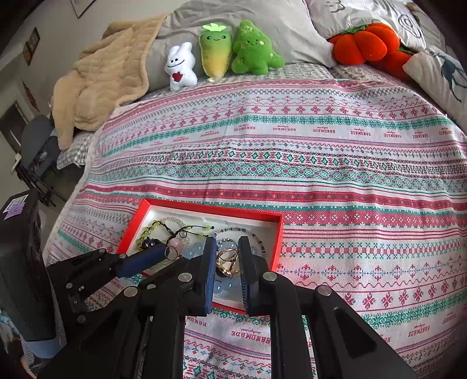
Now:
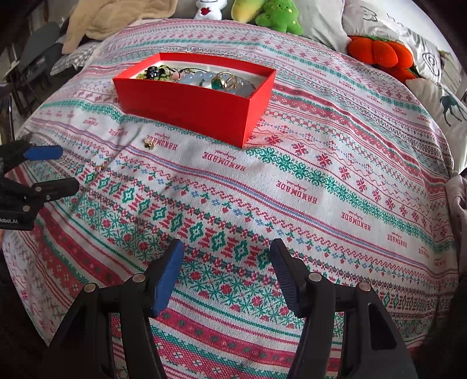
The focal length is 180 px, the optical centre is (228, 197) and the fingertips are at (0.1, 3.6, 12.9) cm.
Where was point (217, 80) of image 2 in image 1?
[221, 270]
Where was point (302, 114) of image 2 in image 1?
[322, 233]
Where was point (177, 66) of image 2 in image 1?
[171, 220]
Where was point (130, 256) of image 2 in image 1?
out of view
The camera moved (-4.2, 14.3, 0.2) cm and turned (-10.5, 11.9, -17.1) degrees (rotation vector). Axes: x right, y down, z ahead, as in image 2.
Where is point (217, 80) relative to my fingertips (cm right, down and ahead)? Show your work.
Match in image 1: (221, 270)
Lens distortion: too large to triangulate
Depth ≈ 15.3 cm
Right of the camera ≈ -1.1 cm
Down from the camera ≈ -11.7 cm
From the fingertips = (right, down, depth) - fingertips = (-1.1, -11.7, 15.3) - (0.1, 3.6, 12.9) = (-1.2, -15.3, 2.4) cm
Between the fingers? no
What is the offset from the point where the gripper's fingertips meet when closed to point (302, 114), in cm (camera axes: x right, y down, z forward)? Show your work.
Match in image 1: (322, 233)
Lens distortion: too large to triangulate
Depth ≈ 20.9 cm
Right of the camera ≈ 9.9 cm
Down from the camera ≈ -11.1 cm
From the fingertips = (right, down, depth) - fingertips = (9.9, -11.1, 20.9) - (0.1, 3.6, 12.9) = (9.8, -14.7, 8.0) cm
Between the fingers? no
